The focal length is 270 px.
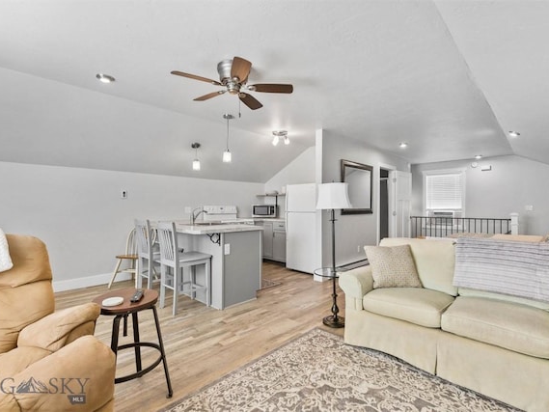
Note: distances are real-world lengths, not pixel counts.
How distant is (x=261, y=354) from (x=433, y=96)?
11.0 ft

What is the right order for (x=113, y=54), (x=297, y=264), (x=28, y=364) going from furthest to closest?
(x=297, y=264), (x=113, y=54), (x=28, y=364)

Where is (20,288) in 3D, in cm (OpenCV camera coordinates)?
(-151, 49, 167)

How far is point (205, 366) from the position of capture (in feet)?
7.02

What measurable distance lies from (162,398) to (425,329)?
189cm

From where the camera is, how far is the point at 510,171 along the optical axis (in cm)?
621

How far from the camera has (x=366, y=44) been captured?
7.20 feet

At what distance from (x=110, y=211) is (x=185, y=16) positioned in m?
3.59

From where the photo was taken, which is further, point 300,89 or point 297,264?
point 297,264

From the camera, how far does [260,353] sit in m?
2.29

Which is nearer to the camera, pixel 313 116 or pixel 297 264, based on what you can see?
pixel 313 116

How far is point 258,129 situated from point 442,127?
9.96ft

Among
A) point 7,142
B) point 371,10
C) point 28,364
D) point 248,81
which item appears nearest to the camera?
point 28,364

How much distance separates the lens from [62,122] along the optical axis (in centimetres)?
349

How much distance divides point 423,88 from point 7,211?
17.7 ft

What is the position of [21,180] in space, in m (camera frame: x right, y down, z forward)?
(-3.43, -0.34, 3.81)

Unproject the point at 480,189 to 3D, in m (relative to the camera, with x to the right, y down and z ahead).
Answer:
(5.09, -0.40, 6.64)

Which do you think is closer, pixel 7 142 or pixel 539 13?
pixel 539 13

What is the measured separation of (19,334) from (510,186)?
8398mm

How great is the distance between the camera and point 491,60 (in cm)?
201

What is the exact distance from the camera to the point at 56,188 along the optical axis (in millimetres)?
4055

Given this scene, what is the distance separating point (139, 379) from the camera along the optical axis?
6.55 ft

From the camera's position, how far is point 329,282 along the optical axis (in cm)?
442
